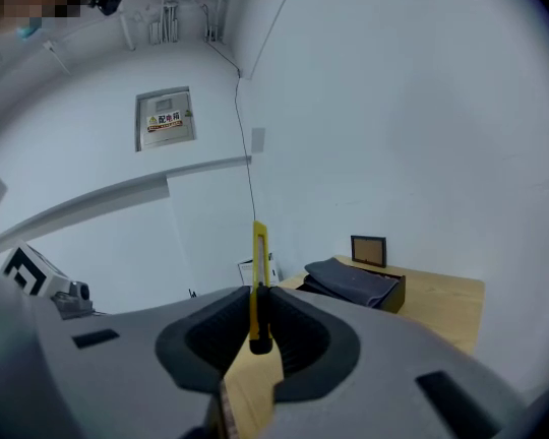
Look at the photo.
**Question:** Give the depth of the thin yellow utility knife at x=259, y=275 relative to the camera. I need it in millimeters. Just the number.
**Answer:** 116

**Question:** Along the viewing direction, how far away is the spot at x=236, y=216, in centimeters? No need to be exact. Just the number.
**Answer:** 111

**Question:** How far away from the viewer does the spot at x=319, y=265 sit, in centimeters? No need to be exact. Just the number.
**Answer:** 47

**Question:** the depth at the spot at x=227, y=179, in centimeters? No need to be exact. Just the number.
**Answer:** 108

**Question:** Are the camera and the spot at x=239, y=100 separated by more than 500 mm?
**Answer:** Yes.

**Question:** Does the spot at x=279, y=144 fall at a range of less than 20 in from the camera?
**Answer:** No.

